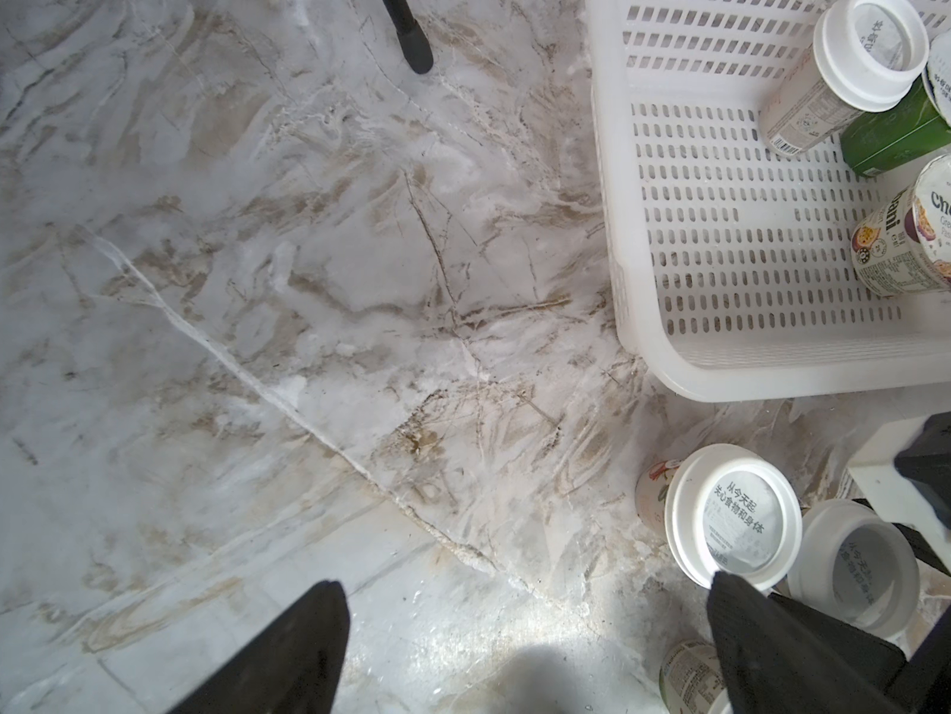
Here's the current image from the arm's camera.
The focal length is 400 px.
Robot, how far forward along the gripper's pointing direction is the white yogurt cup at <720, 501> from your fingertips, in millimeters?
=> 92 millimeters
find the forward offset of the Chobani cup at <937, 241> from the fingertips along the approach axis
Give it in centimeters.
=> 20.9 centimeters
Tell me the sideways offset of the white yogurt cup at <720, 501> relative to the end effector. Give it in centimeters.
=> 9.8 centimeters right
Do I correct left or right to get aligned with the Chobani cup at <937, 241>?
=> right
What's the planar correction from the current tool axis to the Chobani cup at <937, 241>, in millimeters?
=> 270 millimeters right and 40 millimeters up
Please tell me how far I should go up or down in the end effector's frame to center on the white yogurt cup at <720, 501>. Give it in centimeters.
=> 6.2 centimeters down
